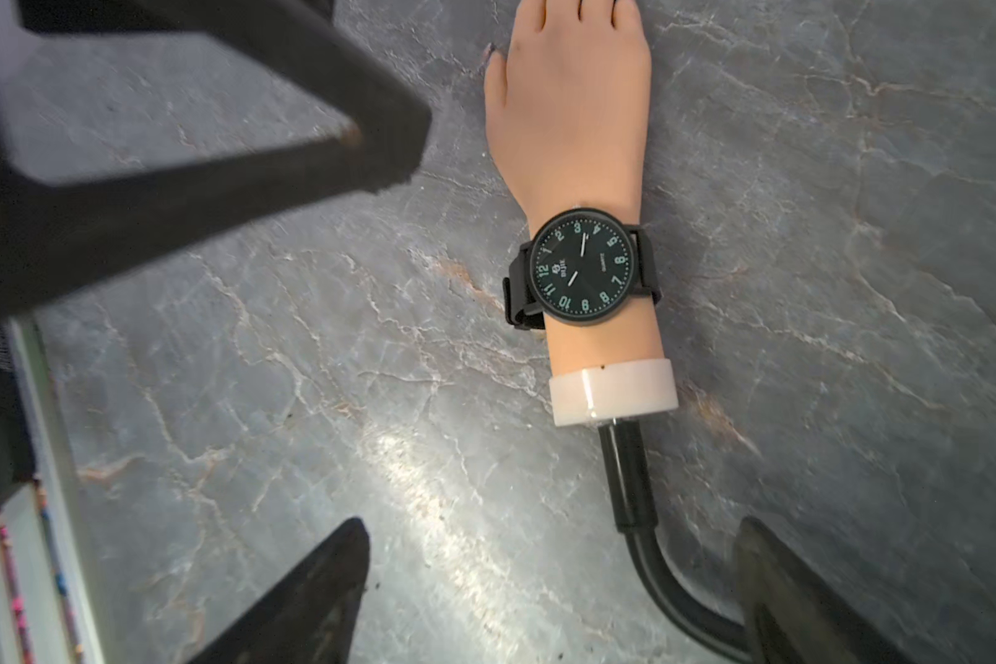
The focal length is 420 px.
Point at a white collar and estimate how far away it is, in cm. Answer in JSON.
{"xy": [614, 391], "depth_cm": 14.2}
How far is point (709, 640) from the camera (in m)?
0.139
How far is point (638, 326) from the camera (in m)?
0.150
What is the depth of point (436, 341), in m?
0.211
